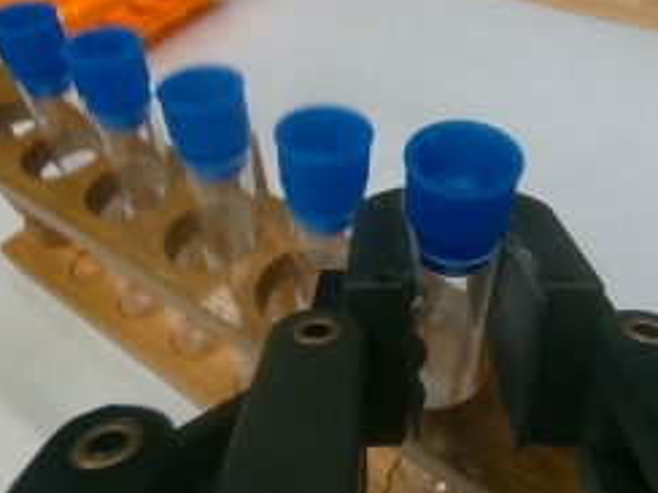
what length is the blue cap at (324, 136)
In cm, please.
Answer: ~1.8 cm
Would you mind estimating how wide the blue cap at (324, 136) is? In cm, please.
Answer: ~1.2 cm
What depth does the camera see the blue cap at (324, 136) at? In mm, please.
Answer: ~85 mm
